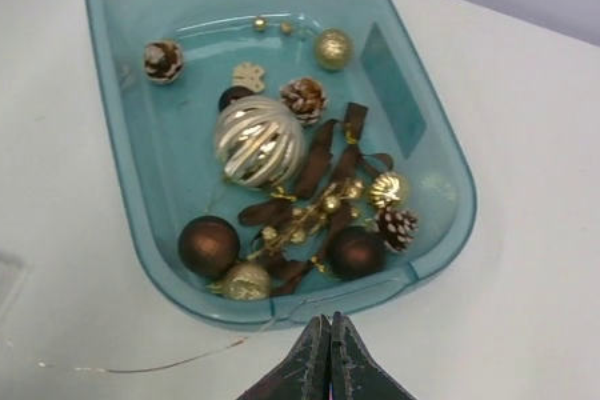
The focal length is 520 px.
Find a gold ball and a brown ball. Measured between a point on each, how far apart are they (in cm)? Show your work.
Gold ball: at (334, 47), depth ≈ 50.0 cm
Brown ball: at (208, 243), depth ≈ 39.3 cm
Offset in the image plane ≈ 21.2 cm
Depth offset = 50.0 - 39.3 = 10.7 cm
Total distance = √(offset in the image plane² + depth offset²) = √(21.2² + 10.7²) = 23.7 cm
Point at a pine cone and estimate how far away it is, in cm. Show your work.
Position in the image: (304, 96)
Edges: (292, 81), (320, 115)
Size in pixels = √((320 - 292)² + (115 - 81)²) = 44 px
Physical size ≈ 4.0 cm
Depth = focal length · physical size / size in pixels = 520 · 4.0 / 44 = 47.3 cm
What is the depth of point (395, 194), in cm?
44.8
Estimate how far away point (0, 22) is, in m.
0.492
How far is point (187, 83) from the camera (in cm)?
49.3
